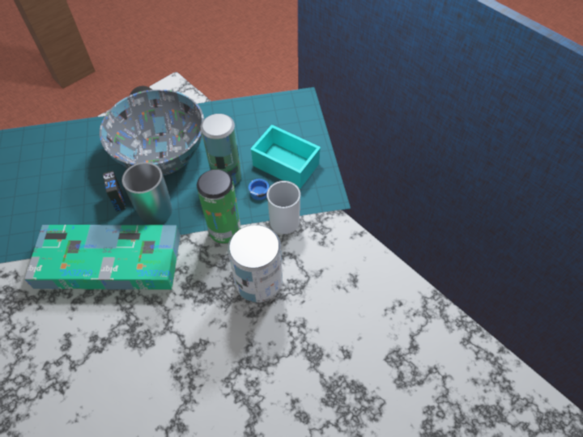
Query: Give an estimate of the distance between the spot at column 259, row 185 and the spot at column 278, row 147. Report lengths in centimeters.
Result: 9 cm
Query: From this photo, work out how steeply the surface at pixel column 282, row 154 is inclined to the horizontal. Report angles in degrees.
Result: 0°
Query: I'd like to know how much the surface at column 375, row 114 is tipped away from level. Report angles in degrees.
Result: 90°
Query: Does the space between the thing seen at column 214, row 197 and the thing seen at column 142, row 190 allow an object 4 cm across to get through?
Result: yes
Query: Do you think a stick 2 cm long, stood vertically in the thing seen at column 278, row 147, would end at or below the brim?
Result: yes
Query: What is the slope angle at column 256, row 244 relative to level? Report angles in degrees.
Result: 0°
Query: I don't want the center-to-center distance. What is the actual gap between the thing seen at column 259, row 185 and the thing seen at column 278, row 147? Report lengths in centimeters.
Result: 3 cm
